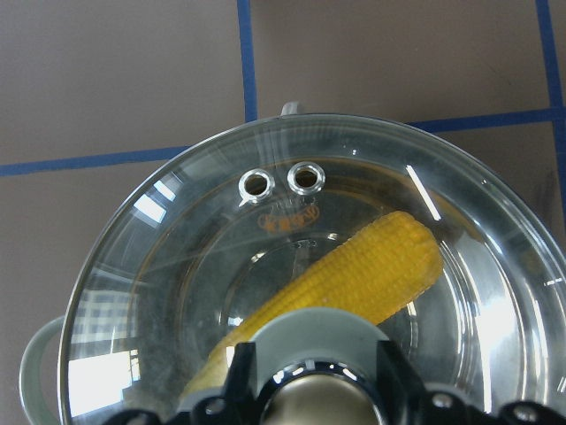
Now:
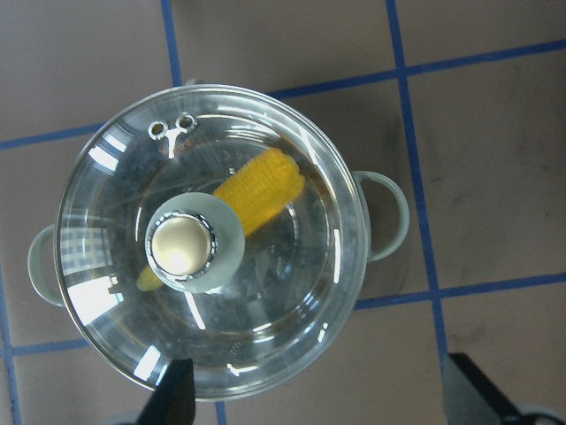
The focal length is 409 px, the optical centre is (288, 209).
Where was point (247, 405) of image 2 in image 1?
out of view
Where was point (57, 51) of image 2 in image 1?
[92, 51]
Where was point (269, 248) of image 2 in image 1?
hidden
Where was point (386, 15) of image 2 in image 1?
[540, 36]
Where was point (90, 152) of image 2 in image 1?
[136, 203]
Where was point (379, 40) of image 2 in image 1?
[531, 68]
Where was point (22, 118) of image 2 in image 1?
[37, 134]
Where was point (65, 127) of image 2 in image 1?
[93, 151]
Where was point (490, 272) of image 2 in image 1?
out of view
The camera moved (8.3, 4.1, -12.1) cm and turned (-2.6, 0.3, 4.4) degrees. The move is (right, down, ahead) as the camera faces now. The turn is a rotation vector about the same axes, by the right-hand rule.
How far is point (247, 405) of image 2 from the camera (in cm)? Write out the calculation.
Match in image 1: out of view, so can't triangulate
Depth by eye ≈ 44.7 cm
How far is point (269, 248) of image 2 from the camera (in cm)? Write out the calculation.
Match in image 1: hidden, so can't triangulate
Depth by eye ≈ 40.2 cm
